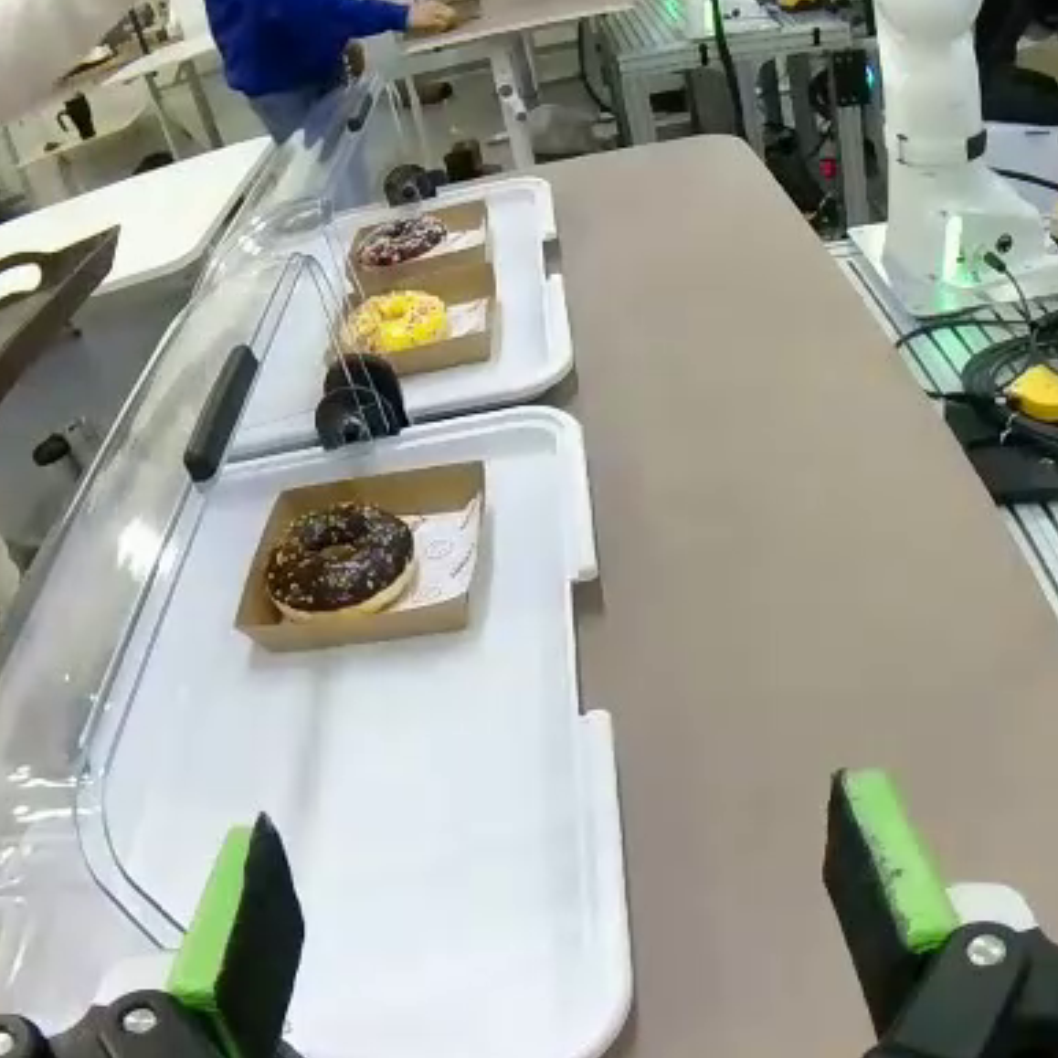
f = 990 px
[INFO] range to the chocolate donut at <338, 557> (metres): 0.587
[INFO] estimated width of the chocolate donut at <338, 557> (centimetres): 9.1
